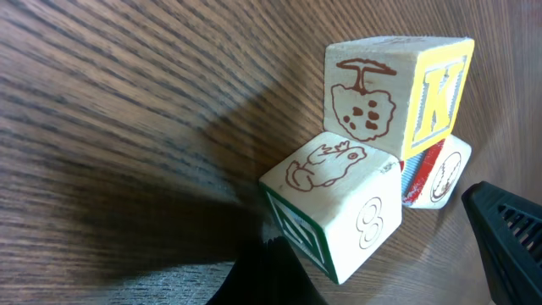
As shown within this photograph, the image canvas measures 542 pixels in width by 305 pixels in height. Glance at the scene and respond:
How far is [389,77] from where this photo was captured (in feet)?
0.23

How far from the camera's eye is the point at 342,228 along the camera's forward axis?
70 millimetres

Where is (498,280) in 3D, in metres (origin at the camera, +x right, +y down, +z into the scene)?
(0.143, 0.080, 0.171)

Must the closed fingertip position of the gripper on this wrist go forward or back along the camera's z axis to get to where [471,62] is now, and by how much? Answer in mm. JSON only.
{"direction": "forward", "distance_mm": 55}

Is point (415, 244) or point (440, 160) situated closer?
point (440, 160)

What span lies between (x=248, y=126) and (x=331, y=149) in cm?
2.7

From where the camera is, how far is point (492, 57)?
0.16 m

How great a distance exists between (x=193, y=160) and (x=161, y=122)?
0.044 feet

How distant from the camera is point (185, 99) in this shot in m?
0.07

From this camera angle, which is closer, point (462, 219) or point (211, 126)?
point (211, 126)

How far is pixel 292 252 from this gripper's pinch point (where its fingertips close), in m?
0.02

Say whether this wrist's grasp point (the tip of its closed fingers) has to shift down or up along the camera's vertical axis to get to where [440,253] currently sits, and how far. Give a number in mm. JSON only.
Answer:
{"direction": "down", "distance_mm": 58}

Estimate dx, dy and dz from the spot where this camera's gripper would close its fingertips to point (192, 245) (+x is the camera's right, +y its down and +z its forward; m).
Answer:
(-0.023, -0.006, -0.013)

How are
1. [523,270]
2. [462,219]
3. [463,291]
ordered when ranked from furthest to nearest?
[463,291]
[462,219]
[523,270]

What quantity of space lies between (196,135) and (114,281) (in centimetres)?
4.4

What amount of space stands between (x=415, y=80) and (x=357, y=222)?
0.04 meters

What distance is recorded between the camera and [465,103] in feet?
0.54

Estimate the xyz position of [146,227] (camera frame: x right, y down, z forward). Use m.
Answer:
(-0.033, 0.019, 0.072)

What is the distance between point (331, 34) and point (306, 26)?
0.43 inches

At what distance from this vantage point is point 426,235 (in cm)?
20.7

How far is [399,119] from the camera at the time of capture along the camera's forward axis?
0.07m

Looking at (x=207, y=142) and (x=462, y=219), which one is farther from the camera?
(x=462, y=219)

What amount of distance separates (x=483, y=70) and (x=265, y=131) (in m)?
0.16

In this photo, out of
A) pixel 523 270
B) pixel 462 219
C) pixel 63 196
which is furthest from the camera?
pixel 462 219

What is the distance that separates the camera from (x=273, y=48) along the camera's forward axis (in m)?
0.07

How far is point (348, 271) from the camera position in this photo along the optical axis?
80 millimetres

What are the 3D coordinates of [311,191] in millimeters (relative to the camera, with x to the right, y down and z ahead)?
(11, 10, 75)
